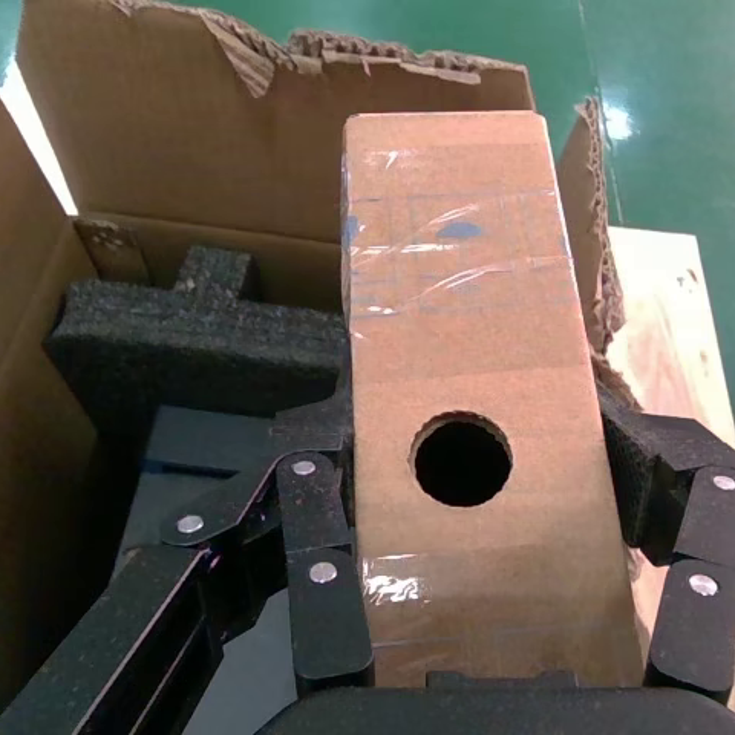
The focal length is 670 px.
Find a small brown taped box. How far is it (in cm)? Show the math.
Pixel: (460, 305)
Edge pixels: (355, 419), (594, 386)
Apparent span = √((594 - 355)² + (419 - 386)²) = 241 px
Physical span ≈ 4.8 cm
Distance = focal length × physical span / apparent span = 670 × 4.8 / 241 = 13.3 cm
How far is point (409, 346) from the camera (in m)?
0.135
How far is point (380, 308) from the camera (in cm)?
13.8
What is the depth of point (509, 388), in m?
0.133
